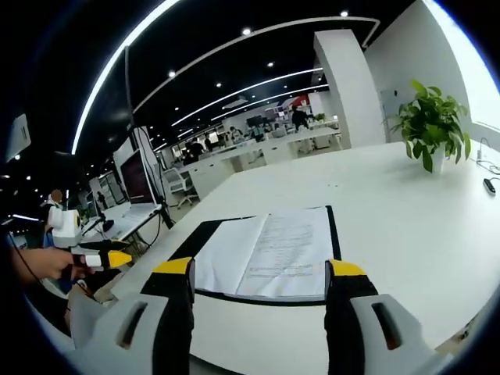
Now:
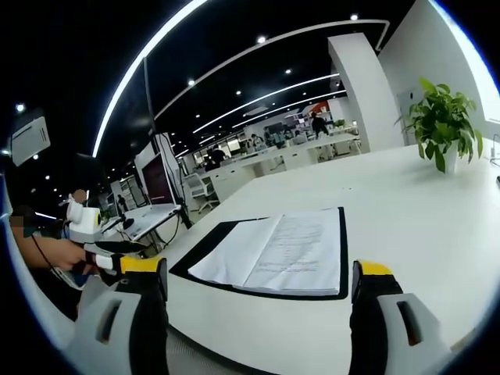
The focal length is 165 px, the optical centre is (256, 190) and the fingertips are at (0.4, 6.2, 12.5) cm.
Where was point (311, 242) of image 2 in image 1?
[302, 244]
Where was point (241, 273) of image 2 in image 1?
[231, 279]
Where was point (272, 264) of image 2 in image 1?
[264, 269]
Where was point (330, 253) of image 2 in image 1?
[323, 255]
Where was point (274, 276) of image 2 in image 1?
[268, 282]
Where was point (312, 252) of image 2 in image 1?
[305, 255]
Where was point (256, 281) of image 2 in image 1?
[249, 288]
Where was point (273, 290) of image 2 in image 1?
[267, 297]
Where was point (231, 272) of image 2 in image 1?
[221, 278]
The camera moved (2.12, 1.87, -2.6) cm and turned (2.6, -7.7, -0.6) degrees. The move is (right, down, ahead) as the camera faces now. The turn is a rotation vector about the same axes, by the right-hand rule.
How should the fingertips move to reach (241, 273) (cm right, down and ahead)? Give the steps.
In image 1: (231, 279)
Lens distortion: too large to triangulate
Depth by eye ≈ 33.5 cm
Right of the camera ≈ -3.5 cm
Down from the camera ≈ 18.4 cm
From the fingertips = (right, down, depth) - fingertips = (-3.5, 18.4, 33.5) - (0.4, 6.2, 12.5) = (-3.9, 12.2, 21.0) cm
If I closed now, would that point be between the fingertips? no
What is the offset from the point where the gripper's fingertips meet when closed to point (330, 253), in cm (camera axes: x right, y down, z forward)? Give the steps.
In image 1: (323, 255)
Lens distortion: large, but it has little effect on this depth
Without the rotation = (323, 255) rotated by (-2.6, 7.7, 0.6) degrees = (351, 270)
Parallax in x = 351 - 330 = 21 px
Pixels from centre = 351 - 256 = 95 px
Depth = (focal length × move right - pixels from centre × move ahead) / parallax = (165 × 2.12 - 95 × (-2.6)) / 21 = (349.8 - (-247)) / 21 = 596.8 / 21 = 28.4 cm
Right of the camera ≈ 14.4 cm
Down from the camera ≈ 12.2 cm
From the fingertips = (right, down, depth) - fingertips = (14.4, 12.2, 28.4) - (0.4, 6.2, 12.5) = (14.0, 6.0, 15.9) cm
If I closed now, would that point be between the fingertips? no
